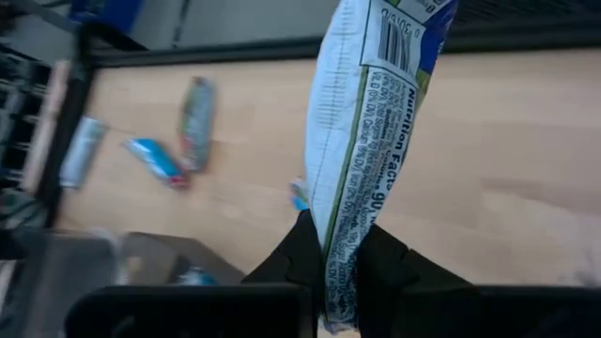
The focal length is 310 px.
Query: Is the table at pixel (526, 141) or point (45, 14) the nearer one?
Result: the table at pixel (526, 141)
Query: Looking at this photo, what's the depth of point (497, 186)?
Result: approximately 24.8 centimeters
Query: Would point (256, 81) be more than 80 centimeters from the camera in this shot?
Result: no
Query: camera to point (71, 76) longer than camera to point (207, 56)?
Result: yes
